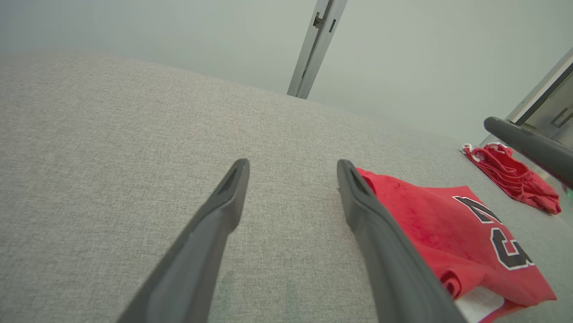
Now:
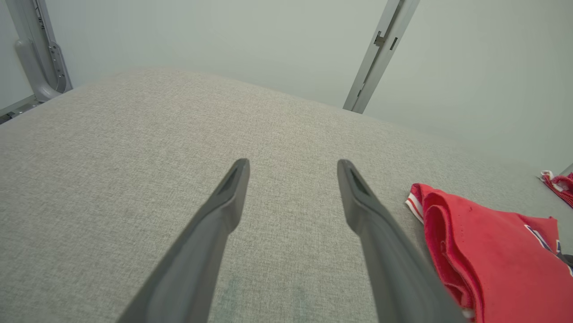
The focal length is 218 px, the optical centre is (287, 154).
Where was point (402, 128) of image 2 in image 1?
[340, 111]
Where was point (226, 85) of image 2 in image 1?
[146, 70]
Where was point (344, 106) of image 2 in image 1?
[289, 92]
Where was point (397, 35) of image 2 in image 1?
[335, 17]
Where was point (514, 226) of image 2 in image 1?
[435, 201]
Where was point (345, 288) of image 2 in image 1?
[273, 289]
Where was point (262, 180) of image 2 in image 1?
[181, 181]
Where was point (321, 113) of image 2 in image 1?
[257, 99]
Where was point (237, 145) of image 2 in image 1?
[152, 141]
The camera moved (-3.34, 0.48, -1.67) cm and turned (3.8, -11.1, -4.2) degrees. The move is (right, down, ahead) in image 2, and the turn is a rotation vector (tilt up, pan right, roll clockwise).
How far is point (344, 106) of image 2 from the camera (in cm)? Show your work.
In image 1: (289, 92)
Lens distortion: small
Without the rotation = (289, 92) rotated by (-3.8, 11.1, 4.2) degrees = (336, 108)
Parallax in x = 336 − 344 = -8 px, too small to triangulate
Estimated depth ≈ 74.6 cm
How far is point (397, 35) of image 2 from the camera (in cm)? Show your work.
In image 1: (335, 17)
Lens distortion: small
Without the rotation = (335, 17) rotated by (-3.8, 11.1, 4.2) degrees = (389, 34)
Parallax in x = 389 − 397 = -8 px, too small to triangulate
Estimated depth ≈ 61.6 cm
